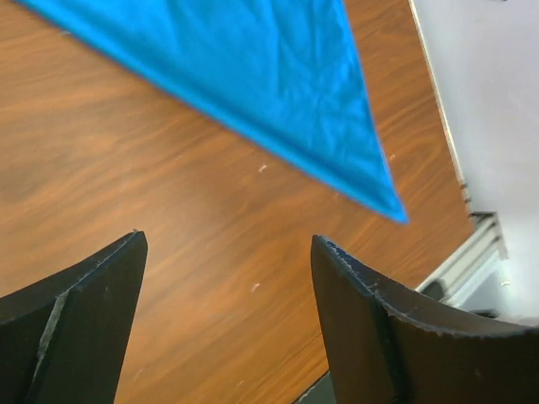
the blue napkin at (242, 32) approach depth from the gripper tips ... 33.5 centimeters
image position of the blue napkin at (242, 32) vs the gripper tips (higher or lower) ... higher
